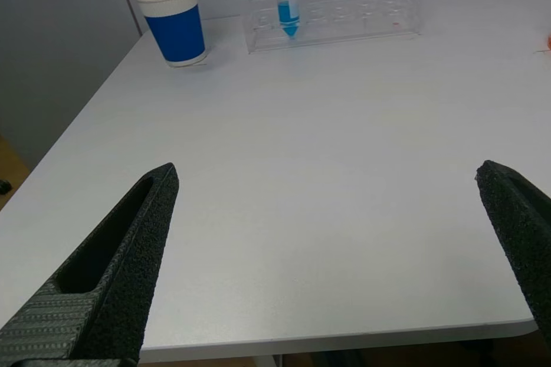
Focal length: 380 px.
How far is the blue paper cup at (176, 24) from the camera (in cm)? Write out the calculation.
Physical size ≈ 6.3 cm
Edges: (151, 29), (200, 20)
Size in the image = sqrt((200 - 151)^2 + (29 - 20)^2) = 50 px
Distance = focal length * physical size / size in the image = 380 * 6.3 / 50 = 47.9 cm
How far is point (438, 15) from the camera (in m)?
0.554
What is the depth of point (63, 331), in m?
0.067
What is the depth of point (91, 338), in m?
0.069
